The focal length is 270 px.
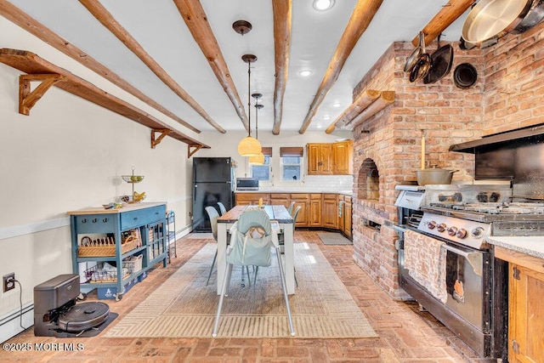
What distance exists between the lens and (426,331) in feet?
6.88

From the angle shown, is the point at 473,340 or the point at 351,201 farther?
the point at 351,201

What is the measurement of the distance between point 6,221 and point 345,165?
5832mm

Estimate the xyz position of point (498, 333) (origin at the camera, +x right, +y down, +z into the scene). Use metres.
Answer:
(1.29, 0.86, 1.53)

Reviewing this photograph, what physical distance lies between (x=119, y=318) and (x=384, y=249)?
2599mm

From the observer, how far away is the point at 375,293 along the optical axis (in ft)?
9.08

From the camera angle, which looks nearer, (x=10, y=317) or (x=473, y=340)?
(x=473, y=340)

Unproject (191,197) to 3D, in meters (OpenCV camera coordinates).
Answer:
(-1.89, 0.38, 6.34)

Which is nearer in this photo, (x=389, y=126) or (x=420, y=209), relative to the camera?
(x=420, y=209)

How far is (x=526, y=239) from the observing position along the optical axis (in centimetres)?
146

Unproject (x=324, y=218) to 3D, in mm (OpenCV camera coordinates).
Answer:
(1203, 841, 6188)

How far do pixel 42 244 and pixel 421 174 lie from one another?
11.0ft

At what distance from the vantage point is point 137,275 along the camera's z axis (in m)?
3.01

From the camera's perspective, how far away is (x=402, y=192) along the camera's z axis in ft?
8.26

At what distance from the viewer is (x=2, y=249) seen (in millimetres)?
1993

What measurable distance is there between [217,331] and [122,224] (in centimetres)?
147

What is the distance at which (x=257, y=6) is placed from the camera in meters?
2.00

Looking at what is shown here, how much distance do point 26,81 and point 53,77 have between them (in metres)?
0.24

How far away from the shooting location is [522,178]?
7.14 feet

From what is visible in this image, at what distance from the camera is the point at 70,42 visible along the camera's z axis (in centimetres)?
241

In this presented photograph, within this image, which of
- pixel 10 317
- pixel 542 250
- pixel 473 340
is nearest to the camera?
pixel 542 250

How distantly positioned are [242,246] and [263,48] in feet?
6.25

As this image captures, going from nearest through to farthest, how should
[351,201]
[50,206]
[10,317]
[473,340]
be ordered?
[473,340]
[10,317]
[50,206]
[351,201]
